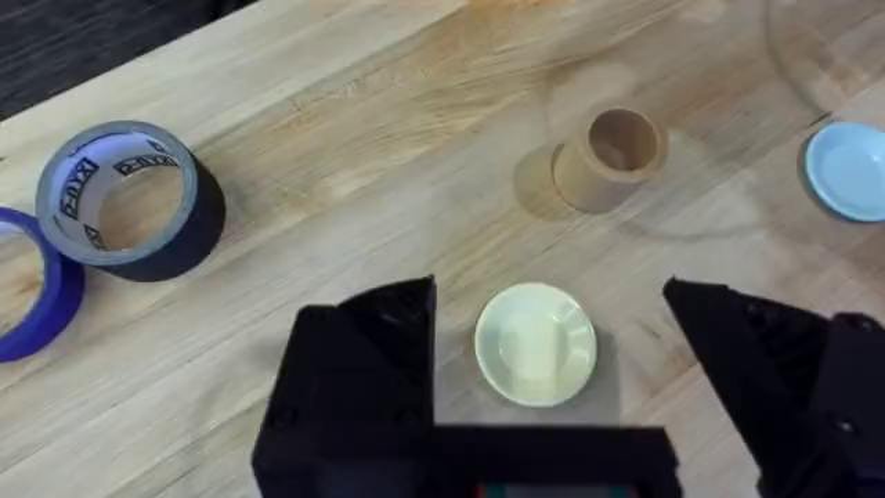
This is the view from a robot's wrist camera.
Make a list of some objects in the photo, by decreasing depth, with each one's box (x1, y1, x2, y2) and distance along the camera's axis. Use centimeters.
1. light blue plate: [805, 122, 885, 221], 37.9 cm
2. brown cup: [553, 107, 668, 213], 35.9 cm
3. pale yellow bowl: [474, 284, 597, 407], 33.3 cm
4. black tape roll: [36, 122, 225, 282], 31.7 cm
5. blue tape roll: [0, 208, 84, 362], 31.1 cm

